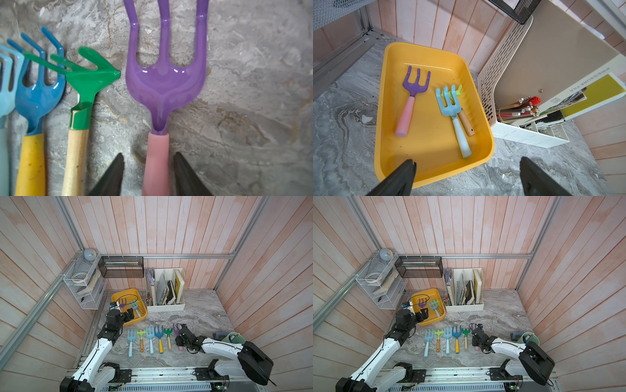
Prompt: How far am I from the dark green rake at (84, 80), measured at the fingertips?
a: 10.3 cm b: 7.1 cm
Response: a

